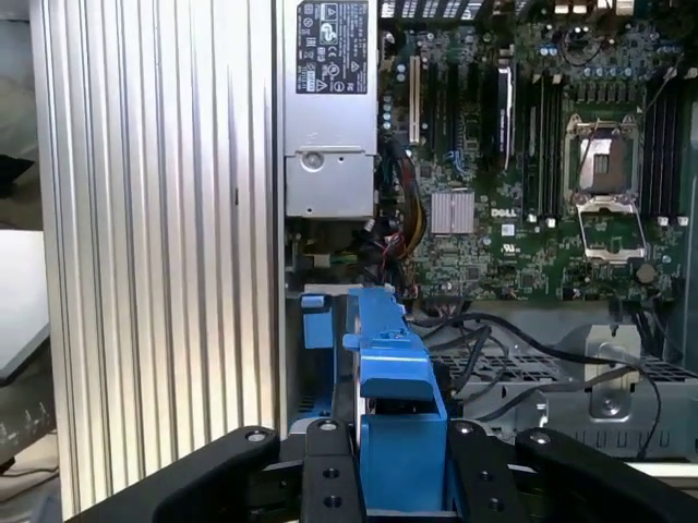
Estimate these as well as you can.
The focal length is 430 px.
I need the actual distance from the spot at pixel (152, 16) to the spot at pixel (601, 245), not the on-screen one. 0.550 metres
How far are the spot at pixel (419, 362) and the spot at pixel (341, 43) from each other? 0.268 metres
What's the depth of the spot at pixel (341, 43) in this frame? 0.307 metres
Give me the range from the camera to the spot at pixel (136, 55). 0.478 metres
